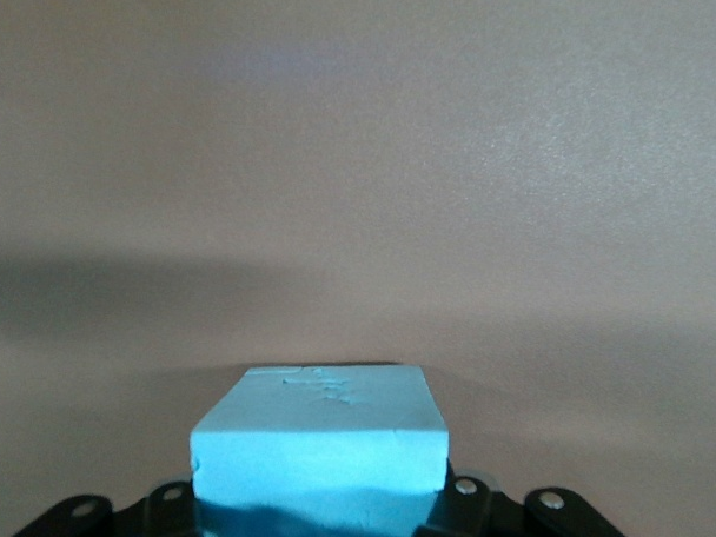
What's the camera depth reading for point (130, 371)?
Maybe 17.7 cm.
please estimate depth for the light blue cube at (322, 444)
Around 10.4 cm.
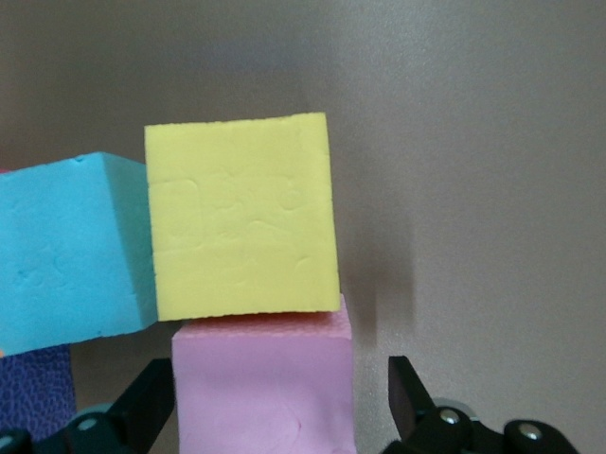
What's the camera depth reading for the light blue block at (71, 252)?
Maybe 12.0 cm.
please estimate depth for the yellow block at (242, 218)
Around 11.6 cm.
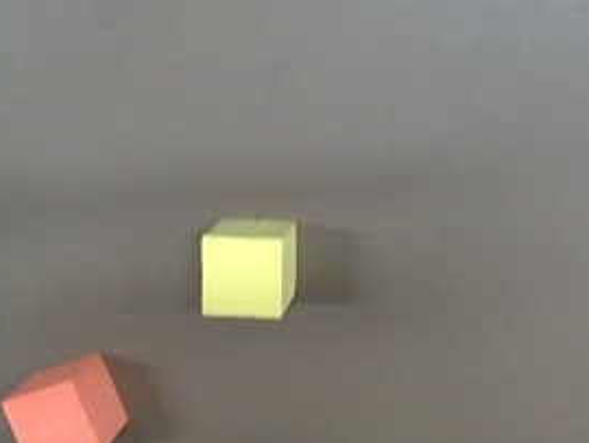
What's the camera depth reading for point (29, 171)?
Maybe 69.9 cm.
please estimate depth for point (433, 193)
Around 64.9 cm.
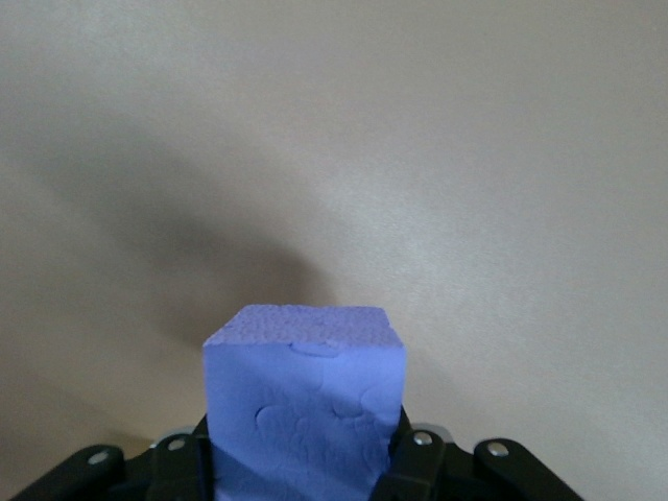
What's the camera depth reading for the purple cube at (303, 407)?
Maybe 11.2 cm.
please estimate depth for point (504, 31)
Around 23.3 cm.
